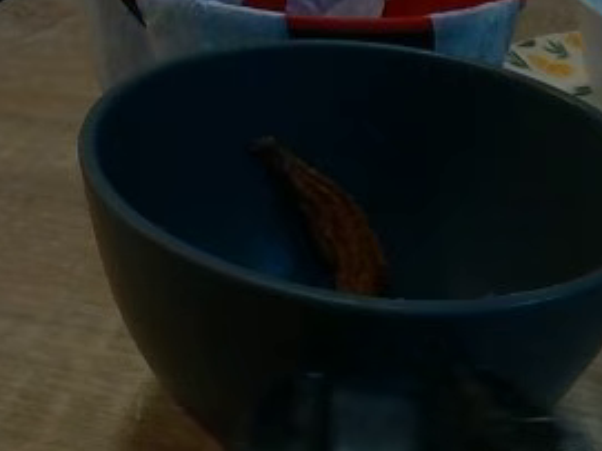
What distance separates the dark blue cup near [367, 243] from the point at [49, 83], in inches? approx. 8.0 in
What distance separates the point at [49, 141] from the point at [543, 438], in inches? approx. 9.7 in
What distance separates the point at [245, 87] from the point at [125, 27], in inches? approx. 1.8 in
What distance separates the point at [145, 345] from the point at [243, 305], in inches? approx. 1.2 in
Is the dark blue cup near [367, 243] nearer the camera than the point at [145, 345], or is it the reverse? the point at [145, 345]
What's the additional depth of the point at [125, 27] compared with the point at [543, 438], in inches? approx. 4.9 in
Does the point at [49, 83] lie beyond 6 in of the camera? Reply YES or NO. YES
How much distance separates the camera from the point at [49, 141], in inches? approx. 11.9 in
